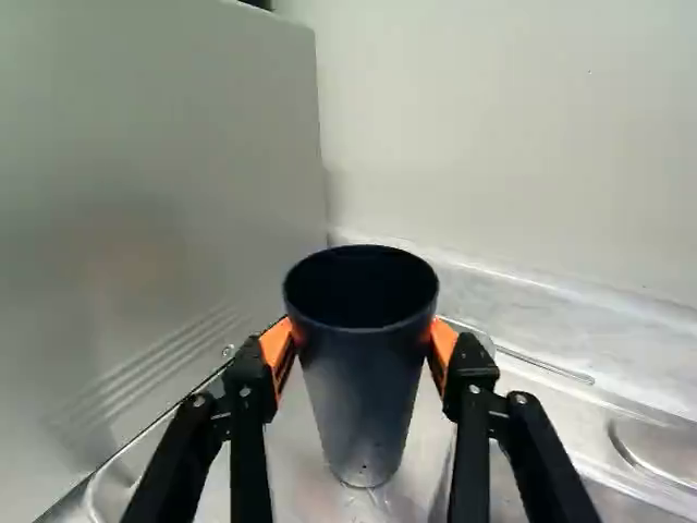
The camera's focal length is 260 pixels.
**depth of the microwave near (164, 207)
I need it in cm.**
17.5 cm

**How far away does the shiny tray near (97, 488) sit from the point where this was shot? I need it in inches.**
7.0 in

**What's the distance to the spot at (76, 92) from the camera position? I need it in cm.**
12.7 cm

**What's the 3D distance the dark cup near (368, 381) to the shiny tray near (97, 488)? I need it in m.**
0.225 m

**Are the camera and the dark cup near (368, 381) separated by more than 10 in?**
no

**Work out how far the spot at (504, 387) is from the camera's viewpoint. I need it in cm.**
28.2 cm

